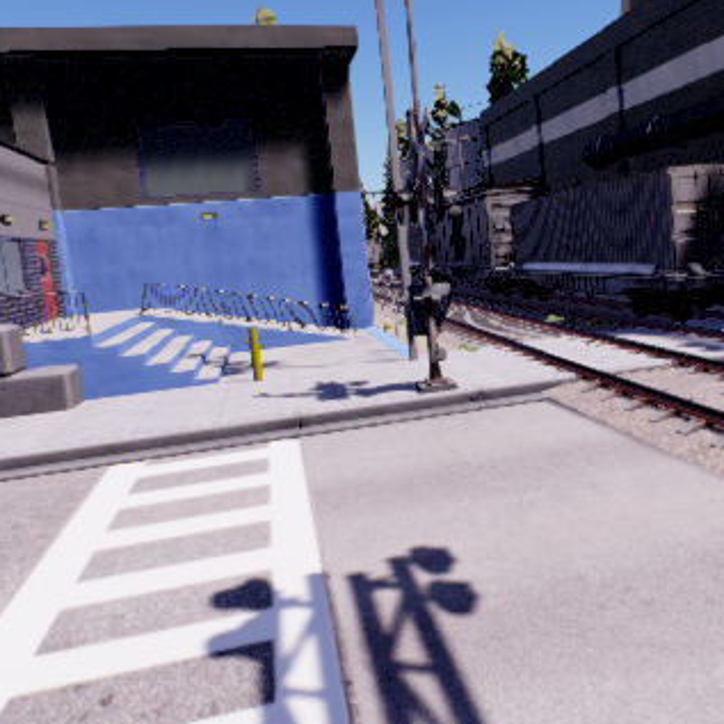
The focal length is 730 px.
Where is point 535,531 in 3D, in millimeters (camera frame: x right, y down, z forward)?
(1815, 1719, 7428)

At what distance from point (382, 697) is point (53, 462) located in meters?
9.01

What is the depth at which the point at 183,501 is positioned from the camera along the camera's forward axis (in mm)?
9987

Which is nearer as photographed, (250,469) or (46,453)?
(250,469)

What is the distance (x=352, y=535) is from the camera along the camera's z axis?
8.02 m

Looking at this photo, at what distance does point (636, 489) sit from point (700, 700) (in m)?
3.86

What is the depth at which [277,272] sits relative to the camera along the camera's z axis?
89.3 feet

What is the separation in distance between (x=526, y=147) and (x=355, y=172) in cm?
1638

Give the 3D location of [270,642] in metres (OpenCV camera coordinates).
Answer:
(-0.67, 2.19, 6.07)

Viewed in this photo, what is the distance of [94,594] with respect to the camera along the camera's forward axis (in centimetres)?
749

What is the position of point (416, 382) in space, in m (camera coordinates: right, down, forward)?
(1.13, 0.36, 14.13)

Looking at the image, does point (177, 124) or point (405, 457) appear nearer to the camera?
point (405, 457)

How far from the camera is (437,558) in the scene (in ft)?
23.4

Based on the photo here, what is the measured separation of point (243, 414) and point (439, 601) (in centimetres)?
799

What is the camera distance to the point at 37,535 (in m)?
9.43

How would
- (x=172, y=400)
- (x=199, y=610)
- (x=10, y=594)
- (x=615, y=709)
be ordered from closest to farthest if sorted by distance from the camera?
(x=615, y=709) < (x=199, y=610) < (x=10, y=594) < (x=172, y=400)

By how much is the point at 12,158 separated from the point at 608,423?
1893 centimetres

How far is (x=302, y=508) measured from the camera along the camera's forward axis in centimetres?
910

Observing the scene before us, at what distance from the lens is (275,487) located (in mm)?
10052

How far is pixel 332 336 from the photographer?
24.3 metres

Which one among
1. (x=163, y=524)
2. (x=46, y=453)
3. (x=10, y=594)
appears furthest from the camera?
(x=46, y=453)

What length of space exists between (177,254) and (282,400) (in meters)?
13.9

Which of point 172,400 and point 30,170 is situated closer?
point 172,400
